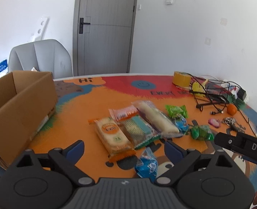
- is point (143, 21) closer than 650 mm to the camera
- nope
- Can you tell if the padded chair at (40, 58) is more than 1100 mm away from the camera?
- nope
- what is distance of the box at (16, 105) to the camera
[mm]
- ~154 mm
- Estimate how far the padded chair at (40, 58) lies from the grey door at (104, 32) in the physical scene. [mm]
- ~1204 mm
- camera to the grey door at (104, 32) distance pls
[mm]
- ~1684 mm
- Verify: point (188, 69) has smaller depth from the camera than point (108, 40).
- yep
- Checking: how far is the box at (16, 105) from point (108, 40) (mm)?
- ~1864 mm
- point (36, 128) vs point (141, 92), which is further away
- point (141, 92)
